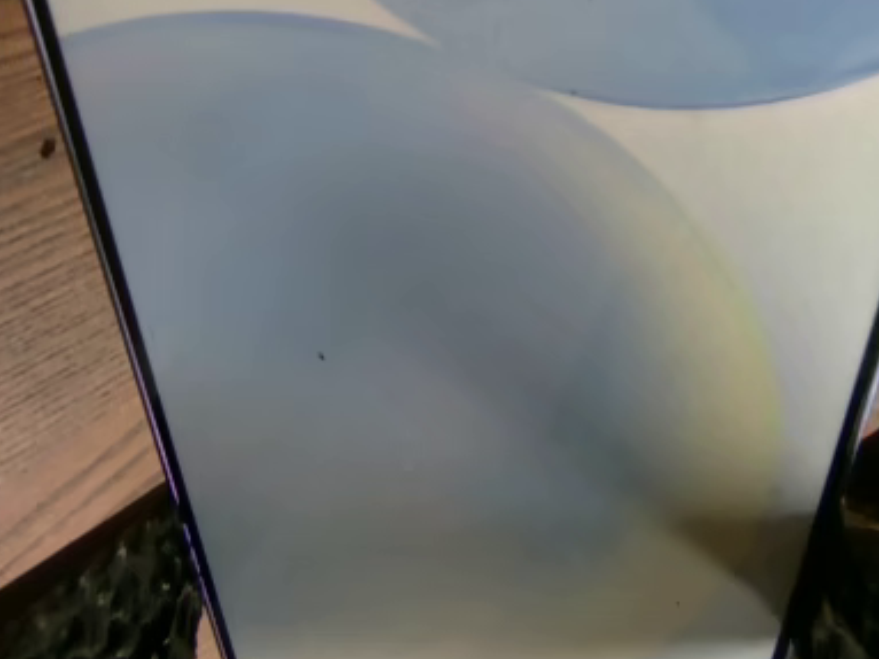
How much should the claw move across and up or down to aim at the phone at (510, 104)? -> 1 mm to the right; 57 mm up
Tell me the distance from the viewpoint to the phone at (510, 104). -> 63 mm
